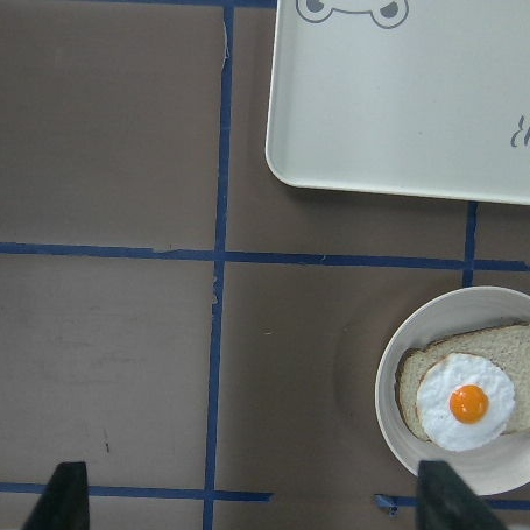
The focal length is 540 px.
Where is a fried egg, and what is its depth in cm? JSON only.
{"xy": [465, 402], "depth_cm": 49.7}
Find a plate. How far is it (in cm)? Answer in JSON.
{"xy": [494, 468], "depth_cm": 52.0}
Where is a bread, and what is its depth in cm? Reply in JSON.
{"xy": [509, 346], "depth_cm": 50.6}
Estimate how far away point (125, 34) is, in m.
0.506
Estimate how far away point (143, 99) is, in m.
0.511
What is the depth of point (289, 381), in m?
0.529
